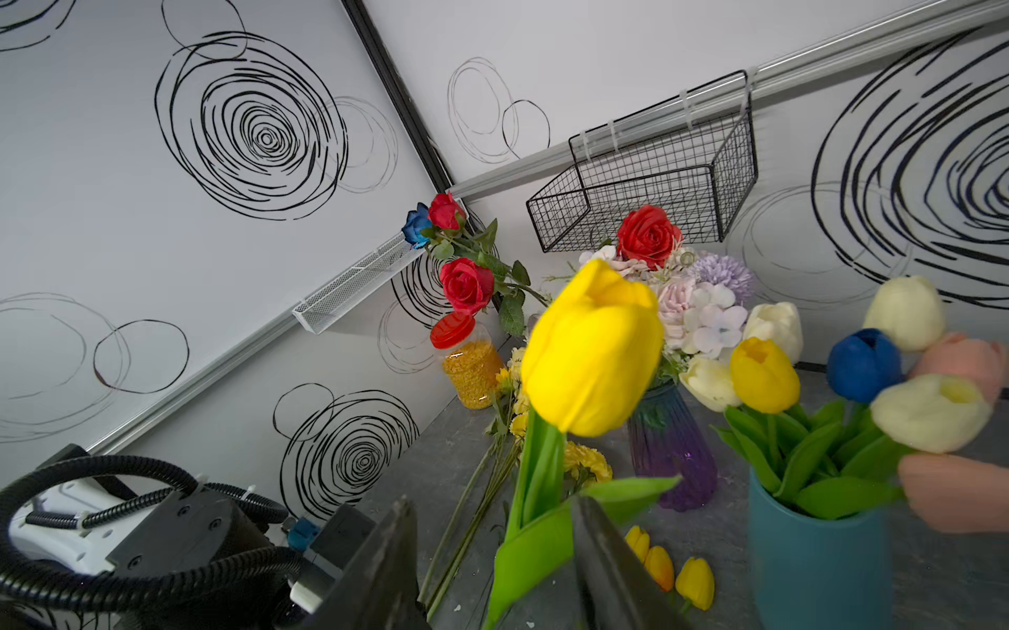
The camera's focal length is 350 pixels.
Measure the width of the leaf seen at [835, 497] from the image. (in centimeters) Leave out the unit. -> 2.3
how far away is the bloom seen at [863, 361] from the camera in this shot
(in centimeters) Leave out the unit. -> 20.8
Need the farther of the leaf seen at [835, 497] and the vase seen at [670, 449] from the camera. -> vase
